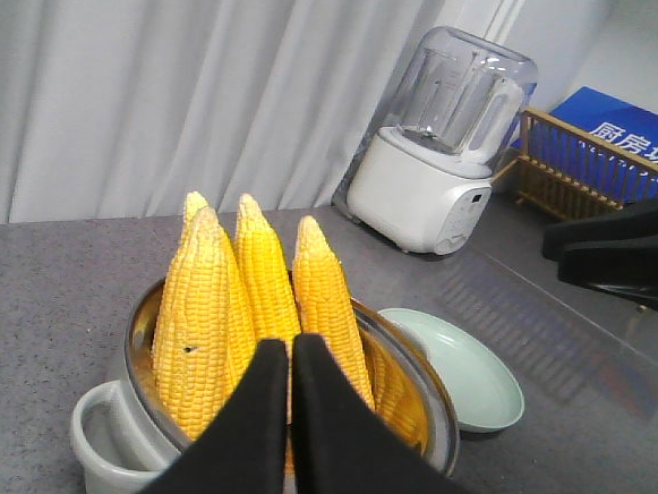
(1) Does the white blender fit in 30 cm of space side to side? Answer yes or no.
Solution: Yes
(2) Pick the farther one: the corn near (319, 282) or the cream plate.
Solution: The cream plate
(3) Work out how far the pot is from the camera's viewpoint. I need it in cm.
Solution: Roughly 31.8 cm
